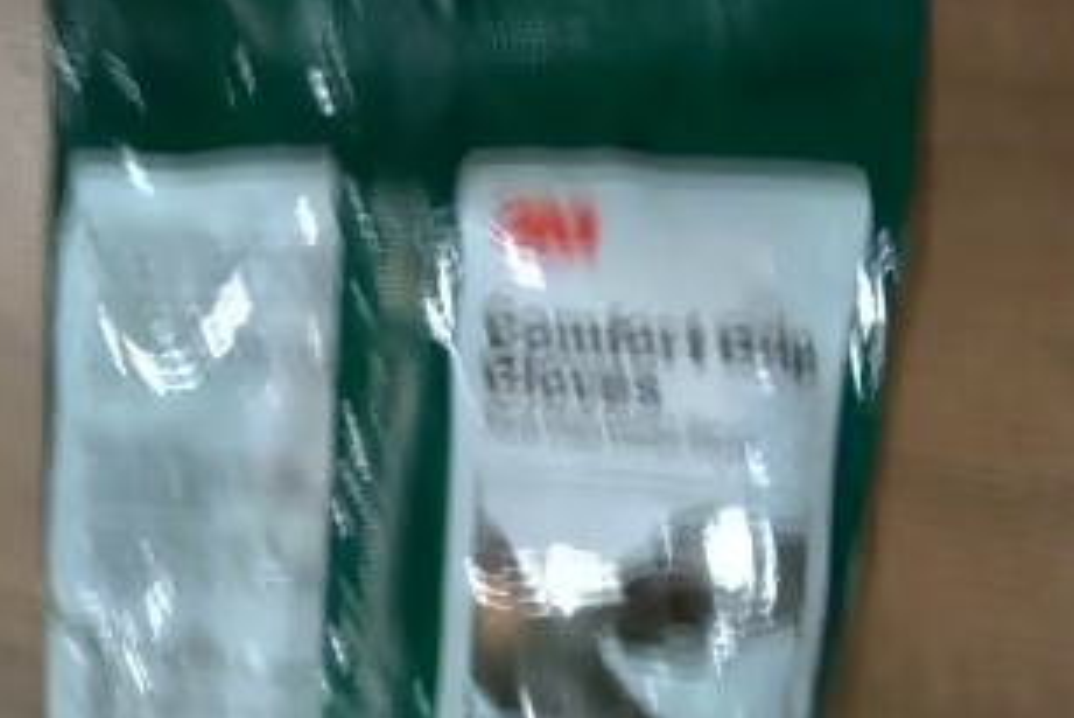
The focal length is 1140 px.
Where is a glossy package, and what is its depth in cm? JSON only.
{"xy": [484, 159], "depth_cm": 17.8}
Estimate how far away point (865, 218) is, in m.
0.17
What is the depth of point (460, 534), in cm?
17.9
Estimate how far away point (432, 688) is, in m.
0.18
